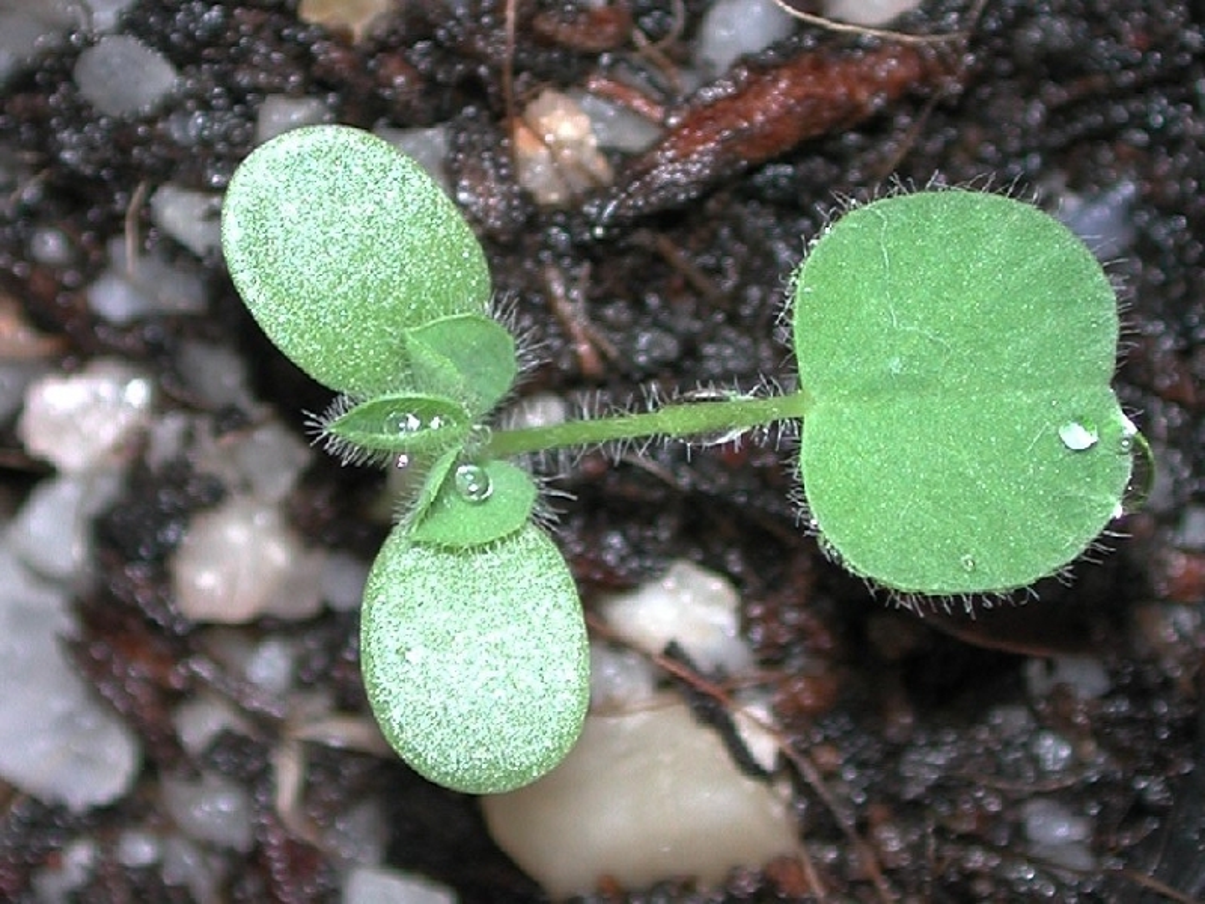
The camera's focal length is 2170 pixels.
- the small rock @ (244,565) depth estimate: 0.059 meters
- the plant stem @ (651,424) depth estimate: 0.053 meters
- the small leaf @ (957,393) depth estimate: 0.050 meters
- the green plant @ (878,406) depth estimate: 0.051 meters
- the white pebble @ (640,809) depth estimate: 0.059 meters
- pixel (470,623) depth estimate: 0.053 meters
